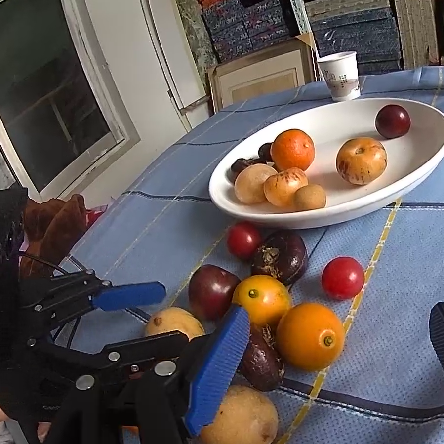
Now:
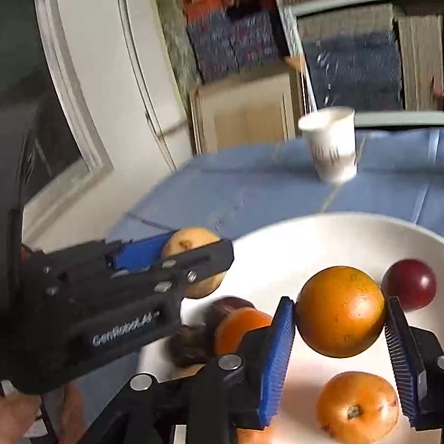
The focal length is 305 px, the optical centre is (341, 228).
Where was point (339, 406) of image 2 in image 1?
[350, 149]
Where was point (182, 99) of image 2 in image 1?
[201, 77]
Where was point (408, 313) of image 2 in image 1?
[392, 139]
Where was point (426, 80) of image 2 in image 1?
[422, 49]
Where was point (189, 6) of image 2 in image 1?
out of view
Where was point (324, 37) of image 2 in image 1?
[330, 16]
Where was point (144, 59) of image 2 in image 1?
[165, 43]
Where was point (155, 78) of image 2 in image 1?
[176, 59]
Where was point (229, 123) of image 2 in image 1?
[247, 96]
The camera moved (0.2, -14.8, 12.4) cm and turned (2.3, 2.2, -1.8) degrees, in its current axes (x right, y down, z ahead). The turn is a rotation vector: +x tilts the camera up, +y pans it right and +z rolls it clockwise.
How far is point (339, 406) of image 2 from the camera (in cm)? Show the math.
Match in image 1: (350, 149)
Lens distortion: too large to triangulate
Estimated depth ≈ 13.6 cm
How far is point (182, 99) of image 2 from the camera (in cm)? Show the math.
Match in image 1: (201, 77)
Lens distortion: too large to triangulate
Estimated depth ≈ 132.2 cm
